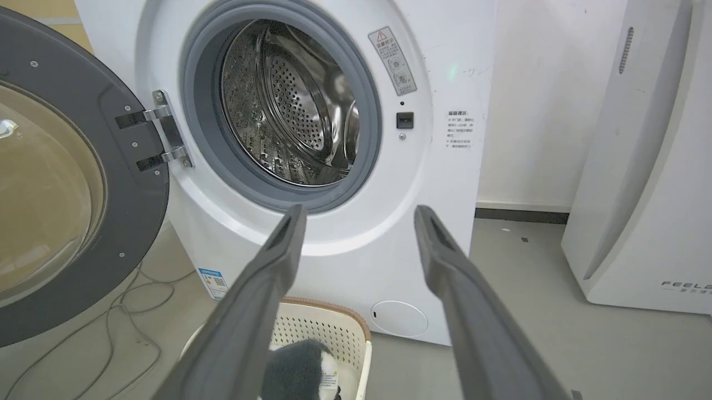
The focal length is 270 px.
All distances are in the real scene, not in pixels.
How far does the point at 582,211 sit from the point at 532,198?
0.699 ft

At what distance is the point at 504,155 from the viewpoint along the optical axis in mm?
824

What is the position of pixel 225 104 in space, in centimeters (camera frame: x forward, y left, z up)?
(50.8, 24.3, 17.4)

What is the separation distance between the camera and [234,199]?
0.528 m

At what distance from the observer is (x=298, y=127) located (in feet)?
2.661

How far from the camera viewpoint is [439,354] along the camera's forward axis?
56.1 cm

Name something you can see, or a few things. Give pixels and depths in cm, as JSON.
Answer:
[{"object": "white FEELBIRD appliance", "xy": [646, 167], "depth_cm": 45.8}, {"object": "washer", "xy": [345, 244], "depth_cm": 48.9}, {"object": "door", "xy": [84, 138], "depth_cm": 38.1}]

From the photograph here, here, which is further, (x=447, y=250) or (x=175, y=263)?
(x=175, y=263)

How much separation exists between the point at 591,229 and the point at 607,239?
2.03 inches

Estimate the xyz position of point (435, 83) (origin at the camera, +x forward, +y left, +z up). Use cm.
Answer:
(31.2, -9.2, 13.1)

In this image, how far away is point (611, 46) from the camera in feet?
2.076

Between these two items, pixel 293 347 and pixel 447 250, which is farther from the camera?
pixel 293 347

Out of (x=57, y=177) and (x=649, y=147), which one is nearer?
(x=57, y=177)

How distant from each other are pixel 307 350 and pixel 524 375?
478 millimetres

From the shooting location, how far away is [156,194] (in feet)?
1.544

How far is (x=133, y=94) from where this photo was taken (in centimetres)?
41.9

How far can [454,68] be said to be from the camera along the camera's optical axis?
299mm

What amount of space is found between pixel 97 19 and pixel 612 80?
924 mm
